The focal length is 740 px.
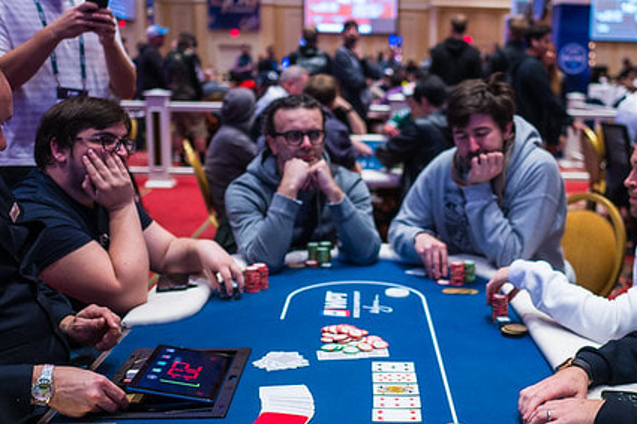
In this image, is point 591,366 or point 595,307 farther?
point 595,307

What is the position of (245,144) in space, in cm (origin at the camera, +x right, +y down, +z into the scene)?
(-43, -41, 467)

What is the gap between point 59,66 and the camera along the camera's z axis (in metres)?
2.98

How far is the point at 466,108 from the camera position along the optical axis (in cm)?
288

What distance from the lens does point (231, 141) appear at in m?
4.72

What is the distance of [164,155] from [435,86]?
449 centimetres

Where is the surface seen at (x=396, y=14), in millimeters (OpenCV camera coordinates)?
(1922, -4787, 17995)

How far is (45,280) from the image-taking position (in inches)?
91.2

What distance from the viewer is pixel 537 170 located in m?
2.91

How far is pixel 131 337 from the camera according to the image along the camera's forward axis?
2.12 metres

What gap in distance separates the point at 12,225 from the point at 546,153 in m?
2.02

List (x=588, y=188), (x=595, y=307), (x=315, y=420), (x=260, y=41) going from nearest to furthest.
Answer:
(x=315, y=420), (x=595, y=307), (x=588, y=188), (x=260, y=41)

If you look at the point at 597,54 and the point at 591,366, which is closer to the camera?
the point at 591,366

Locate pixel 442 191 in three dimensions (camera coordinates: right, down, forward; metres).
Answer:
(0.52, -0.09, 3.03)

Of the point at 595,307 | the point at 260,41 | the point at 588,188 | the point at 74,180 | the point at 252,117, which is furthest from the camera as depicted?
the point at 260,41

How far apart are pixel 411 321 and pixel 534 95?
179 inches

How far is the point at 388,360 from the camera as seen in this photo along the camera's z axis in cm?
189

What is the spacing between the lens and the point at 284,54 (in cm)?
1870

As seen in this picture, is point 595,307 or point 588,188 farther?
point 588,188

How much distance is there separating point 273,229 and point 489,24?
16615 mm

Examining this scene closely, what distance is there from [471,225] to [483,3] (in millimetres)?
15848

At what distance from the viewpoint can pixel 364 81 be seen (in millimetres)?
8436

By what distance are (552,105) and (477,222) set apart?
149 inches
